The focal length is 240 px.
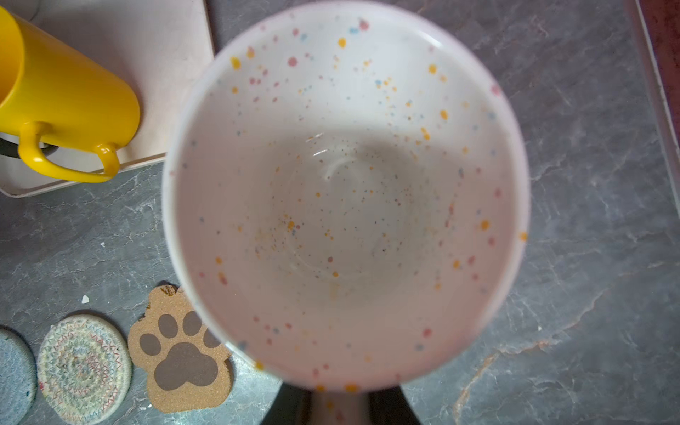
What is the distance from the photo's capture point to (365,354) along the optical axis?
0.201 feet

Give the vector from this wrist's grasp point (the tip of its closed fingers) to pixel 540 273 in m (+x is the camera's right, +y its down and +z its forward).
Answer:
(0.194, 0.009, 0.130)

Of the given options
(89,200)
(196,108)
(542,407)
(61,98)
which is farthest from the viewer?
(89,200)

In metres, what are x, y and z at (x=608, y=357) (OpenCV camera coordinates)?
(0.250, 0.130, 0.218)

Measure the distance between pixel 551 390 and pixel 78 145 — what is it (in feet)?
1.59

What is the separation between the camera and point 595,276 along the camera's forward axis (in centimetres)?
22.1

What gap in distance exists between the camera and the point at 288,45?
61mm

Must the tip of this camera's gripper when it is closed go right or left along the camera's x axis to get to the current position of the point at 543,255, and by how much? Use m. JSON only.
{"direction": "right", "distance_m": 0.197}

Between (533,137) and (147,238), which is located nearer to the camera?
(533,137)

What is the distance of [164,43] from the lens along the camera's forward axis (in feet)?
0.85

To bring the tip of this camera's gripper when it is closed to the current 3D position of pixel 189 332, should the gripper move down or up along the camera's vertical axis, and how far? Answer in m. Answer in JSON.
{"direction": "down", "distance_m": 0.070}

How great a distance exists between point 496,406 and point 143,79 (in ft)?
1.56

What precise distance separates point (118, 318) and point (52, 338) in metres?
0.07

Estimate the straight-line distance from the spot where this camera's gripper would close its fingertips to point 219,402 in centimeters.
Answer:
22.9

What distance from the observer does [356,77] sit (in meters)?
0.07

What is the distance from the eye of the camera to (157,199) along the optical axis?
0.26 m

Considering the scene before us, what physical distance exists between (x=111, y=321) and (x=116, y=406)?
0.08m

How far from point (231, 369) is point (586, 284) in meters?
0.35

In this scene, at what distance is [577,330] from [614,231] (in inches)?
3.68

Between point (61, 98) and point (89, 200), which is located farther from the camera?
point (89, 200)

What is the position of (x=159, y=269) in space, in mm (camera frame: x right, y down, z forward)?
(-189, 64, 256)

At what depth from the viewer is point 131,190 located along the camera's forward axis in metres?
0.26

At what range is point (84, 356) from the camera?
0.25 meters

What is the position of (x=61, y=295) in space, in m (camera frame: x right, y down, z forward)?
(-0.304, 0.093, 0.264)

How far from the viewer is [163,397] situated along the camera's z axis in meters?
0.24

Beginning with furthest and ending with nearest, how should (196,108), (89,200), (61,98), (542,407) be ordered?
(89,200) → (542,407) → (61,98) → (196,108)

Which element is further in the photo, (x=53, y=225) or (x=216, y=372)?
(x=53, y=225)
